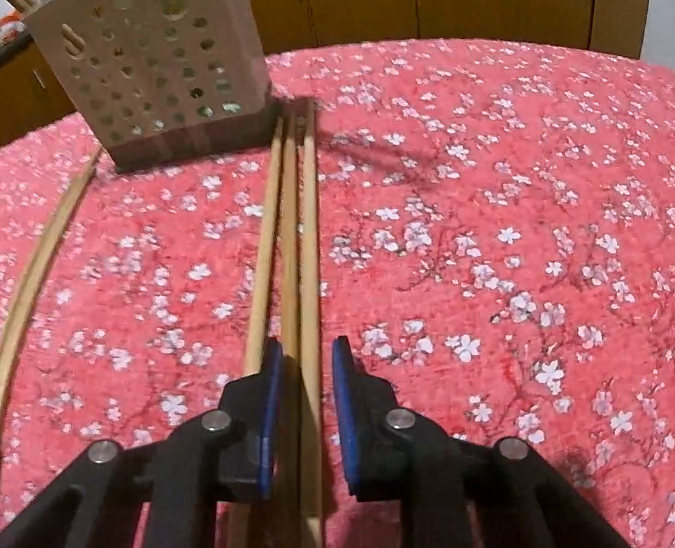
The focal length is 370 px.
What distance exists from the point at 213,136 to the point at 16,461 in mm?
226

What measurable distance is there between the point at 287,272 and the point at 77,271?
0.134 meters

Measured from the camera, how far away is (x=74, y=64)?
159 millimetres

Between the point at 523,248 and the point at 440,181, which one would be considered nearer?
the point at 523,248

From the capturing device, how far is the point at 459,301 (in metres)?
0.145

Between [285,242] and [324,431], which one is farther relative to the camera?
[285,242]

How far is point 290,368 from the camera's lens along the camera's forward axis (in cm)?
13.5

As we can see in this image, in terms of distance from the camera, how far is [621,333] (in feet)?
0.403

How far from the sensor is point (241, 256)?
173mm

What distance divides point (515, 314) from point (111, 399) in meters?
0.174

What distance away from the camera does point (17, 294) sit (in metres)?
0.180

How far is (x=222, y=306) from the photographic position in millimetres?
157

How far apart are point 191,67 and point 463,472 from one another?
222 mm

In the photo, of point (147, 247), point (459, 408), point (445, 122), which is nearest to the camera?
point (459, 408)

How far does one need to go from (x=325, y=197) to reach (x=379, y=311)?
0.071 metres

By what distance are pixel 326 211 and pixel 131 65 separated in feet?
0.479

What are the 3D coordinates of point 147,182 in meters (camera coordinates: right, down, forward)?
(-0.128, -0.062, 0.223)

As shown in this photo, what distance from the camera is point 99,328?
0.158 meters

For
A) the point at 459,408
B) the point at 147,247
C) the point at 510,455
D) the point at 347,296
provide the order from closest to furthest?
1. the point at 510,455
2. the point at 459,408
3. the point at 347,296
4. the point at 147,247

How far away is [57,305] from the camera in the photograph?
17.0 cm

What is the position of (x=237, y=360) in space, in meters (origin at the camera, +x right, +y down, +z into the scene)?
(-0.039, 0.035, 0.142)

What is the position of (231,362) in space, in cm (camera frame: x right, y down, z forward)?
(-4.1, 3.6, 14.1)
